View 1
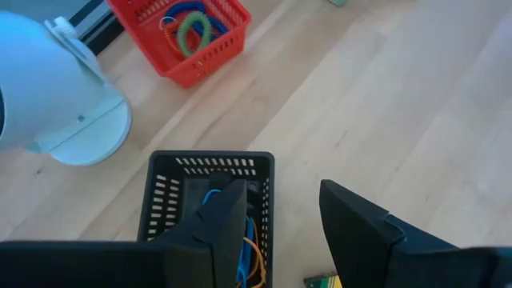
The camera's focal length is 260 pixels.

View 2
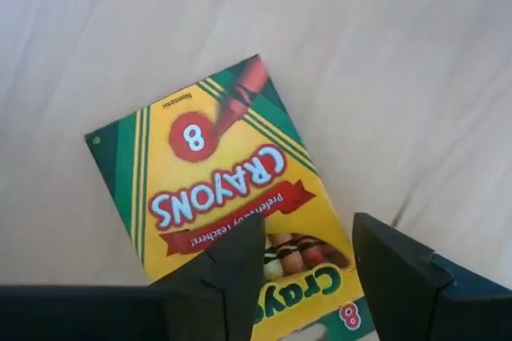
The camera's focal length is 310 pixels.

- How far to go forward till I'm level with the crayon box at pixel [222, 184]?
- about 0.5 cm
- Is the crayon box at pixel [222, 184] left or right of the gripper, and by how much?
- left by 3.1 cm
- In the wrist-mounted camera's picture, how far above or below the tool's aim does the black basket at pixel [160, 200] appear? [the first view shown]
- down by 7.5 cm
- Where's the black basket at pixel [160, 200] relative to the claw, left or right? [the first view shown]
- left
